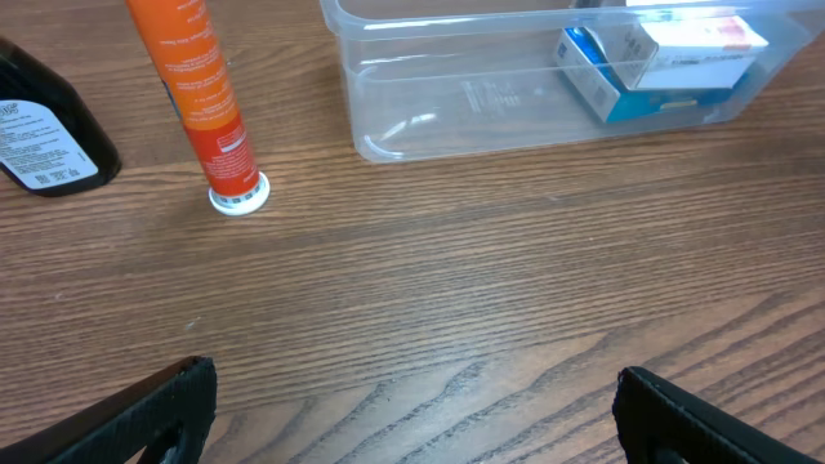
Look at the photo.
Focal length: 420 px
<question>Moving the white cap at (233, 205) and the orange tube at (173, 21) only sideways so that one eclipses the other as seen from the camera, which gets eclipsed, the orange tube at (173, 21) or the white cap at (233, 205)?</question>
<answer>The white cap</answer>
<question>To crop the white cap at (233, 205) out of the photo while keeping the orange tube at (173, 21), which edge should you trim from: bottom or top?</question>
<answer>Bottom</answer>
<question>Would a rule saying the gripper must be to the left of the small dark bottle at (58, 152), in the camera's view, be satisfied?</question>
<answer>No</answer>
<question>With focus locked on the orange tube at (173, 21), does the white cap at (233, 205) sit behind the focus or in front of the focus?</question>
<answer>Behind the focus</answer>
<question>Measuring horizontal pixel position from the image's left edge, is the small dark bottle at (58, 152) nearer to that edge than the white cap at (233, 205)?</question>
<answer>Yes</answer>
